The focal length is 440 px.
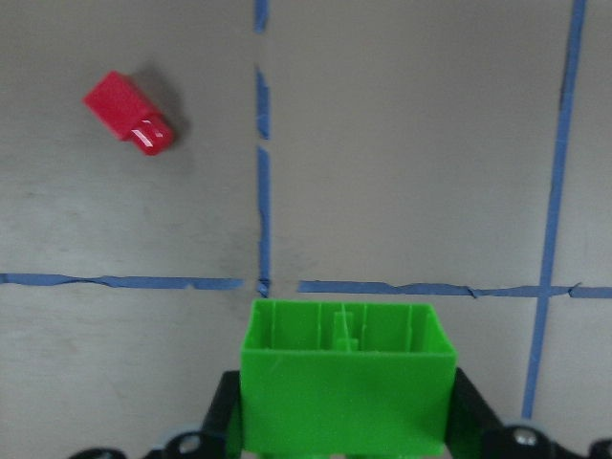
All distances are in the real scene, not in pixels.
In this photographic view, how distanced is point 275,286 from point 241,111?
14.3 cm

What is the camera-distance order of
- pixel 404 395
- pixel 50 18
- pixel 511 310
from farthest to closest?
pixel 511 310
pixel 50 18
pixel 404 395

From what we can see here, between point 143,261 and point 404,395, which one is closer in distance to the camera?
point 404,395

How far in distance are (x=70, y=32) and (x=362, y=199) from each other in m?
0.250

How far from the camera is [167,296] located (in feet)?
1.208

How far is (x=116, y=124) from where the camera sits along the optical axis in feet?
1.010

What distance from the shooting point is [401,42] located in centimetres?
33.3

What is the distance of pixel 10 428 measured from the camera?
0.389 meters

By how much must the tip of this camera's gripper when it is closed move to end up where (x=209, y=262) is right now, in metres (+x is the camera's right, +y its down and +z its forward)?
(-0.092, -0.031, 0.203)

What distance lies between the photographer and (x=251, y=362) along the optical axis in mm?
129

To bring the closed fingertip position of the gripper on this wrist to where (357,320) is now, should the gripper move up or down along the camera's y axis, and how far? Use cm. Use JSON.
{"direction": "up", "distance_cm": 2.6}

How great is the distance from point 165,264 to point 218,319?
0.064 metres

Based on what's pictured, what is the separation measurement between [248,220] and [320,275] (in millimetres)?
75

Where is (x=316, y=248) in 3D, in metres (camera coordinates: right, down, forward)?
(0.007, 0.015, 0.364)

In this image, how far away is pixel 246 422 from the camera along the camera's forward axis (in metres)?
0.133

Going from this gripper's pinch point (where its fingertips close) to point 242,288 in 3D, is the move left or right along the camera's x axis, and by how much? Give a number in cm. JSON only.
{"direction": "left", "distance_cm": 6.6}

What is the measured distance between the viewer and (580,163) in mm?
358

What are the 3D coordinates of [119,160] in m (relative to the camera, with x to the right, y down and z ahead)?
(-0.146, -0.054, 0.344)

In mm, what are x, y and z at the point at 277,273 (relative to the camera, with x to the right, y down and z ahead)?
(-25, 37, 368)

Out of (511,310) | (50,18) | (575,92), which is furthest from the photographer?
(511,310)

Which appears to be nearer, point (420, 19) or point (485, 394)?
point (420, 19)

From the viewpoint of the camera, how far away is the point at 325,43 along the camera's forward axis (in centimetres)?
33.1

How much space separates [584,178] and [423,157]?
0.135 meters

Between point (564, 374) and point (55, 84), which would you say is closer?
point (55, 84)

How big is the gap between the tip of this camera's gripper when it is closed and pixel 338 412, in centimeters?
2.8

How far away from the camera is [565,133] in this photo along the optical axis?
0.352m

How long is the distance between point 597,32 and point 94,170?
401mm
